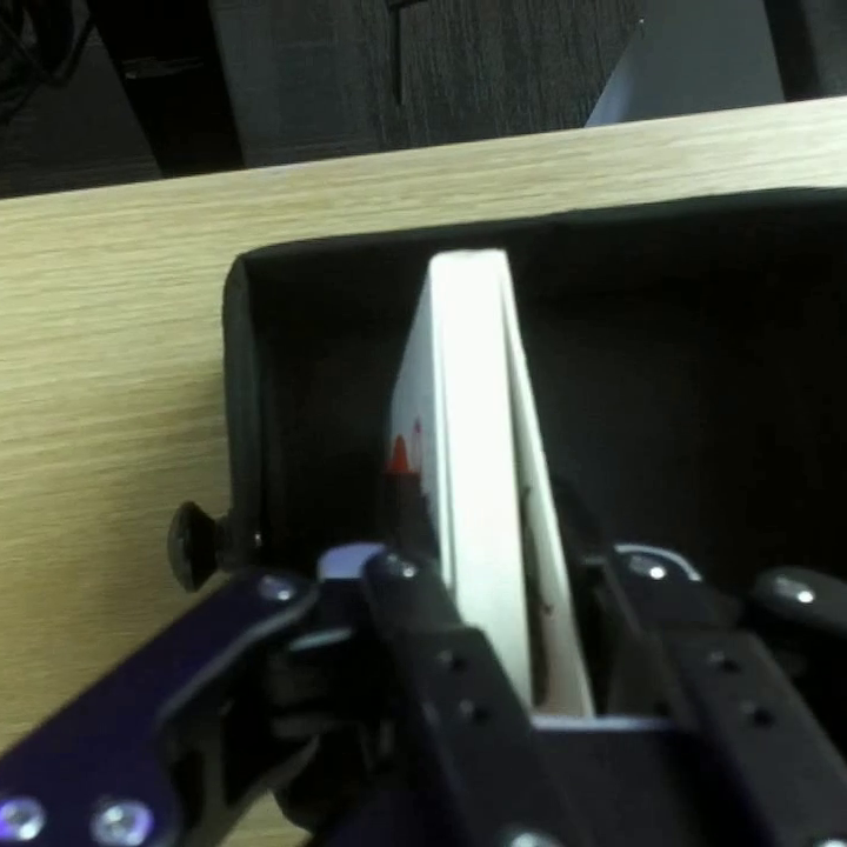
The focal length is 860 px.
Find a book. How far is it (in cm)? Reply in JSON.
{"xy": [461, 439], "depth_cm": 15.4}
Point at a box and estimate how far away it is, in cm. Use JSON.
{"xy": [760, 442], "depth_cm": 25.8}
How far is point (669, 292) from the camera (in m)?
0.263
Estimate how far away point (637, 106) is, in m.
0.800
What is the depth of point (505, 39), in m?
1.153
